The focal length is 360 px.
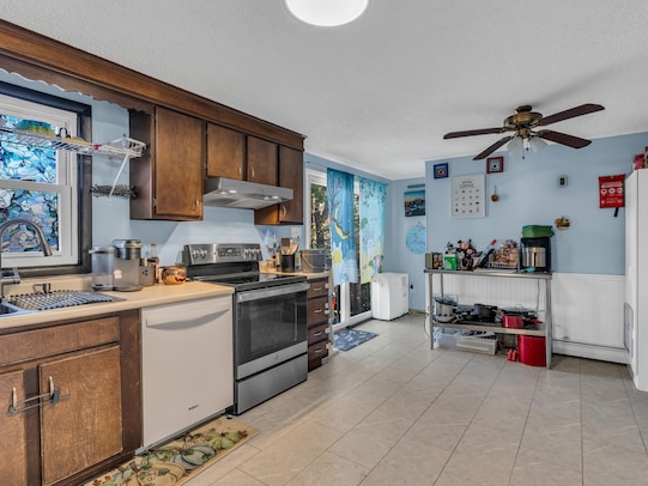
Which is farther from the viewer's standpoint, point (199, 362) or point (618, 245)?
point (618, 245)

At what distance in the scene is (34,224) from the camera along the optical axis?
1940 millimetres

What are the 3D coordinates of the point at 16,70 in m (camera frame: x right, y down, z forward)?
(-1.56, -0.88, 1.89)

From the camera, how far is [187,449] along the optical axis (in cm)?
215

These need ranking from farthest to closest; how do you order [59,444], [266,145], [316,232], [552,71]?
[316,232], [266,145], [552,71], [59,444]

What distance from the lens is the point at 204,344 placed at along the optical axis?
2.34 metres

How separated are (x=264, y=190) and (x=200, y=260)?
0.78 m

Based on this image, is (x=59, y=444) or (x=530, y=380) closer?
(x=59, y=444)

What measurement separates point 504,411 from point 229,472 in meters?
1.92

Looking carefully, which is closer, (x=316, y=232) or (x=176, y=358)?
(x=176, y=358)

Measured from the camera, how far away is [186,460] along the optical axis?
204 centimetres

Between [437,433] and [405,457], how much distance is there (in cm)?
35

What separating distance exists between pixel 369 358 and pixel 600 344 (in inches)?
92.8

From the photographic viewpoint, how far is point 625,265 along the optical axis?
3.39 meters

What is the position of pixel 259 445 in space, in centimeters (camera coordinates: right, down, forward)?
(-39, 123, 218)

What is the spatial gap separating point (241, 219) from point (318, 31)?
1987 mm

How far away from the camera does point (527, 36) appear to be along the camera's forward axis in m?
1.78

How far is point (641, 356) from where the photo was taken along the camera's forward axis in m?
2.79

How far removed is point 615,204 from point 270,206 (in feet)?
11.3

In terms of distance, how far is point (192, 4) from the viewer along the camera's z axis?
161 centimetres

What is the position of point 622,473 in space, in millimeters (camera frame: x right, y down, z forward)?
(1587, 1225, 1828)

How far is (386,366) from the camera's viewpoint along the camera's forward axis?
3464 millimetres

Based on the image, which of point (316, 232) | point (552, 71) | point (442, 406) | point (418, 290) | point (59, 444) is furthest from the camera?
point (418, 290)
